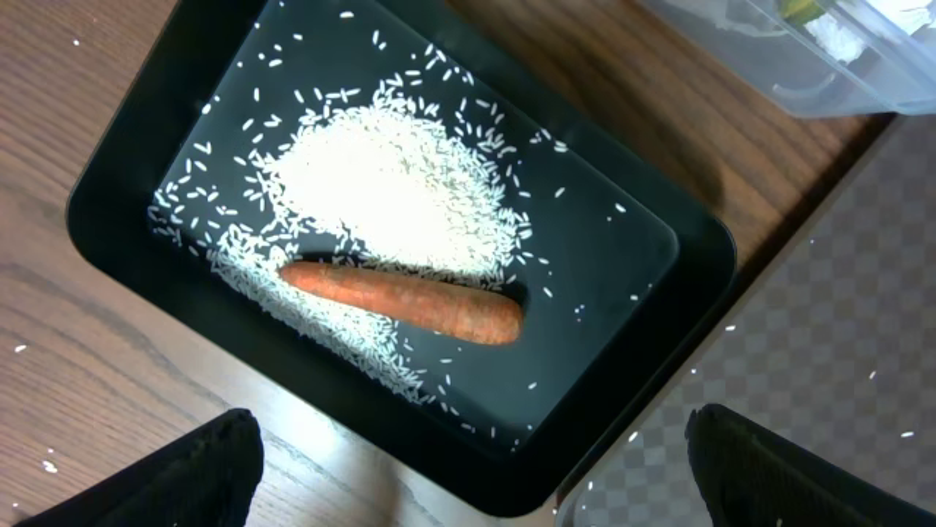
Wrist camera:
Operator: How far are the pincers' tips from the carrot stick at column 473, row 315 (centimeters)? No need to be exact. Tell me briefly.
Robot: It's 15 cm.
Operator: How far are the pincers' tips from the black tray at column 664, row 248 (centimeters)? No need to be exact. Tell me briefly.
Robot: It's 20 cm.
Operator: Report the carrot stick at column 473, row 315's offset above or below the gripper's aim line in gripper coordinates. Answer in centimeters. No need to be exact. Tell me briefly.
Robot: Move 6 cm down.
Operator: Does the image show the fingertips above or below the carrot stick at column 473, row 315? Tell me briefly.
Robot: The fingertips appear below the carrot stick at column 473, row 315 in the image.
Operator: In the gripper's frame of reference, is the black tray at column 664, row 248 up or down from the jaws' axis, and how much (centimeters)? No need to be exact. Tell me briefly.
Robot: You'd move 3 cm down.
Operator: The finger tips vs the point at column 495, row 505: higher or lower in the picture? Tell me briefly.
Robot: In the picture, the finger tips appear higher than the point at column 495, row 505.
